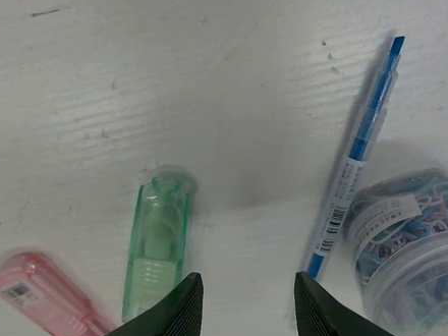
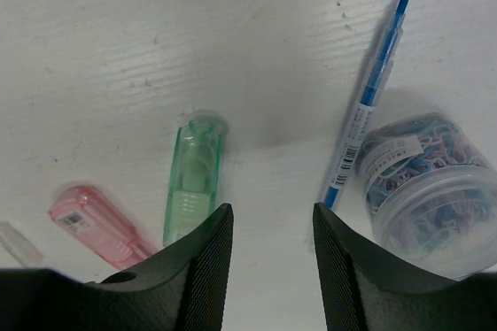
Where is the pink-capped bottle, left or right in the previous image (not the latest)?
Left

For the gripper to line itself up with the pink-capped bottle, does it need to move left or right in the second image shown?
Left

